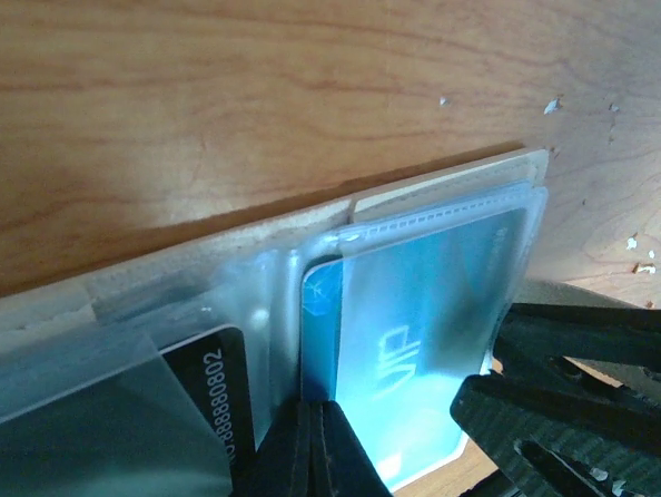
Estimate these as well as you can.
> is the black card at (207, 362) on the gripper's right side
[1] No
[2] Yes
[1]
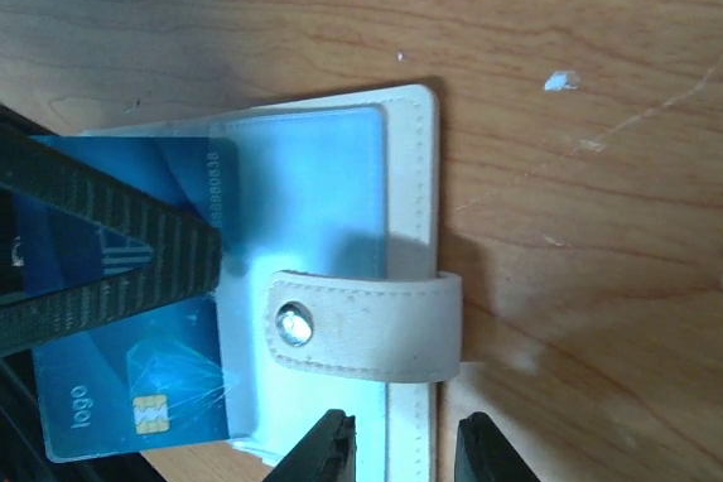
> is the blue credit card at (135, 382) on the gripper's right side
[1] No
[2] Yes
[1]
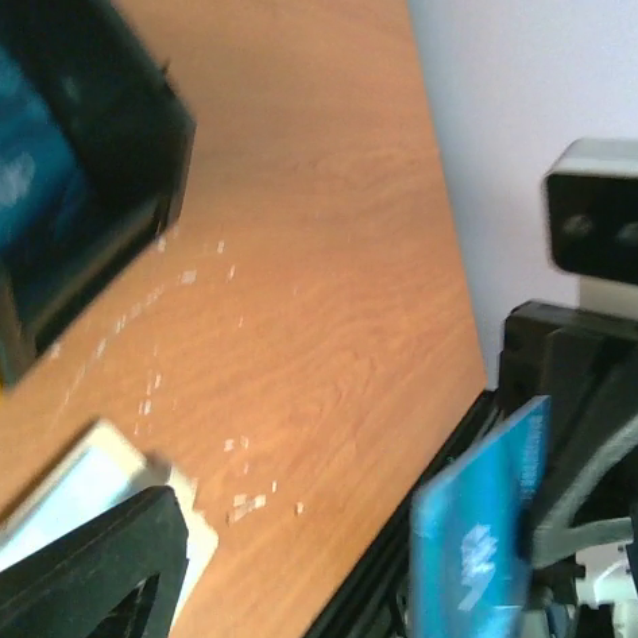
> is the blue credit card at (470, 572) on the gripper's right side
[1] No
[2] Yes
[2]
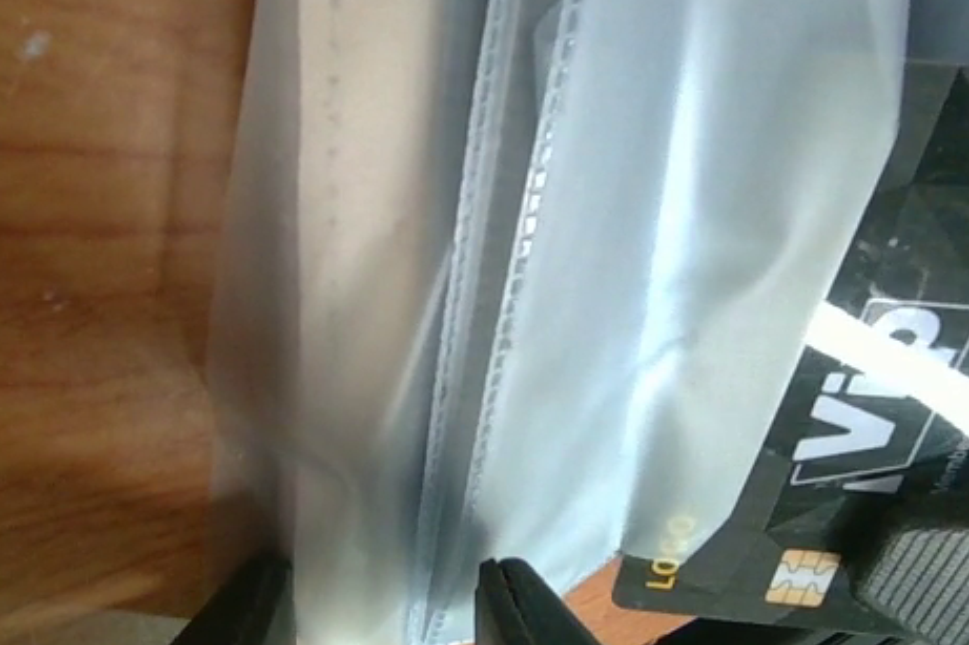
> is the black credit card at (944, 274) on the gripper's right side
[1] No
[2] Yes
[2]
